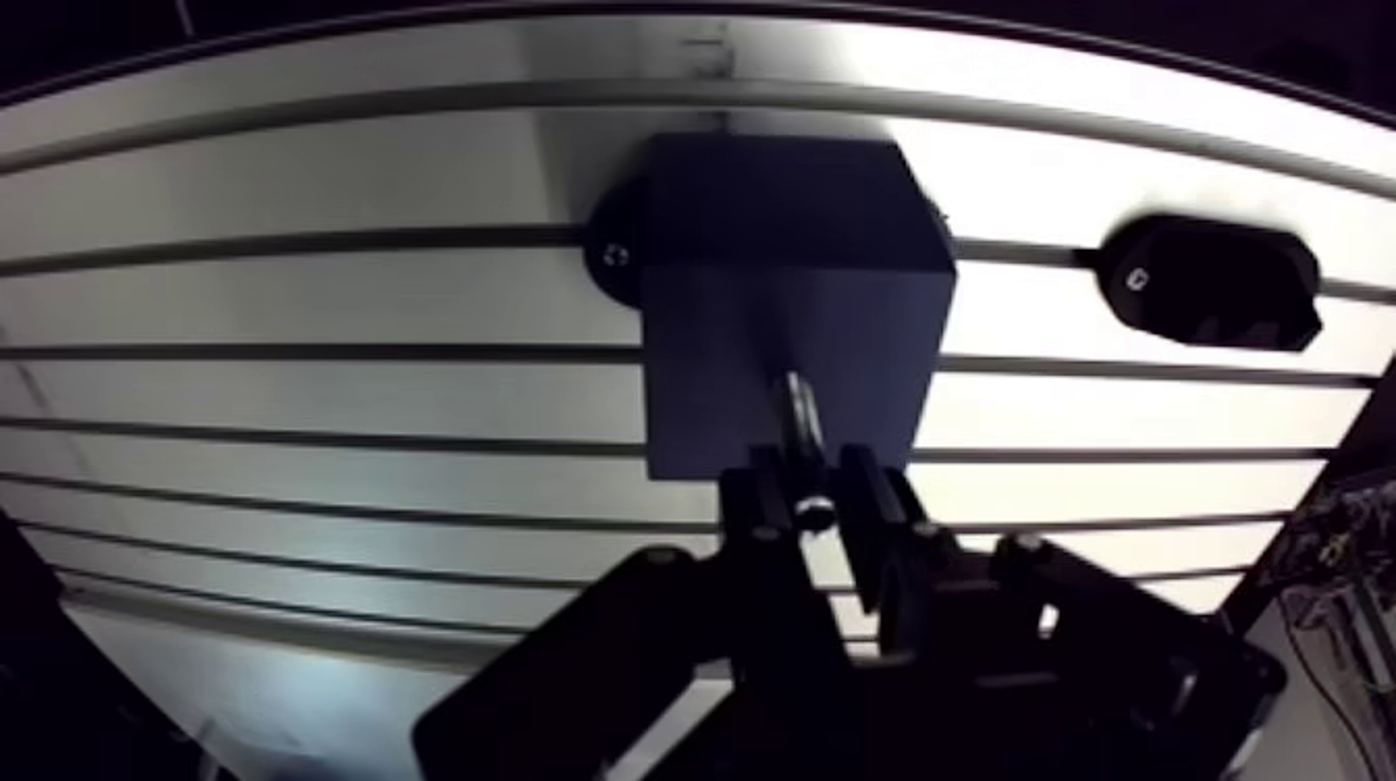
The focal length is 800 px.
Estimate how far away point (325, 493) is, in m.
0.351
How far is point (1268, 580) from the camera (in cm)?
187.5
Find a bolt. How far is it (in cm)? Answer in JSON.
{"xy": [802, 441], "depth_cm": 18.1}
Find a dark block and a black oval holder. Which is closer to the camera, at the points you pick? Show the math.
Dark block: pixel (790, 227), depth ≈ 18.8 cm
Black oval holder: pixel (1212, 281), depth ≈ 21.9 cm
Compare the depths: 18.8 < 21.9
Closer to the camera: dark block
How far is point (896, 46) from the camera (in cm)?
20.4
